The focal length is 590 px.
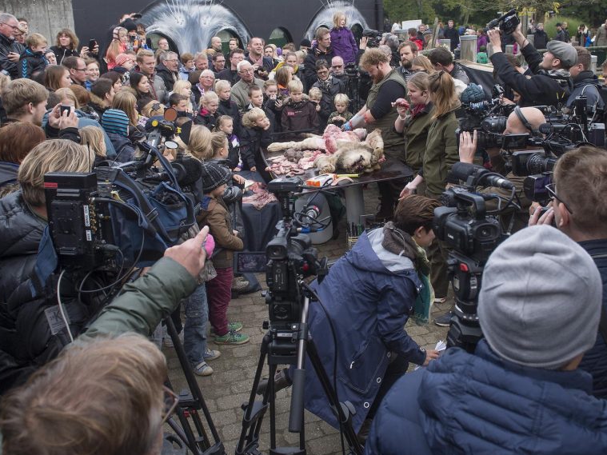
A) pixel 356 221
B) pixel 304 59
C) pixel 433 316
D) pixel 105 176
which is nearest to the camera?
pixel 105 176

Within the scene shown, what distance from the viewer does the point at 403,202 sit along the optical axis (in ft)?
10.7

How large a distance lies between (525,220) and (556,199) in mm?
2770

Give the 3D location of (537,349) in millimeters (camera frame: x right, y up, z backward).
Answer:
(578, -303, -1478)

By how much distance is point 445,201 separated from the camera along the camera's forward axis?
276 centimetres

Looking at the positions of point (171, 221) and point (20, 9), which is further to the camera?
point (20, 9)

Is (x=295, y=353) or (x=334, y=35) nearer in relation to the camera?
(x=295, y=353)

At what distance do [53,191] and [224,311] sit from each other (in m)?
2.87

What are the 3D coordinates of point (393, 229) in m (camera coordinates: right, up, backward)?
(0.48, -0.01, -3.14)

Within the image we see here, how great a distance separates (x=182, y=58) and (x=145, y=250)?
920cm

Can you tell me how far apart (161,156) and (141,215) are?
71 cm

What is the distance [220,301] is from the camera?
4.92 metres

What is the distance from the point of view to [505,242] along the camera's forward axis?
162 cm

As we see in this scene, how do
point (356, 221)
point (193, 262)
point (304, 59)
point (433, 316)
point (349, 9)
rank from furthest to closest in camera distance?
1. point (349, 9)
2. point (304, 59)
3. point (356, 221)
4. point (433, 316)
5. point (193, 262)

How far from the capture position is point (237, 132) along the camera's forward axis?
7839 millimetres

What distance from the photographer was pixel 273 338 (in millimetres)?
2954

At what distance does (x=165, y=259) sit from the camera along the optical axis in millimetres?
2176

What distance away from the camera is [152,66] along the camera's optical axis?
27.1 ft

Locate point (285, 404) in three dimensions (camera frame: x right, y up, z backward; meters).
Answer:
(-0.13, -1.21, -4.07)

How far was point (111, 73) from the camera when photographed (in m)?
6.86

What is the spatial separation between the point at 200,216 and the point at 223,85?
3.82 meters

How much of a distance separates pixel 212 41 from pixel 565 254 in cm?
1245

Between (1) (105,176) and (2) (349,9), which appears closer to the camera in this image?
(1) (105,176)
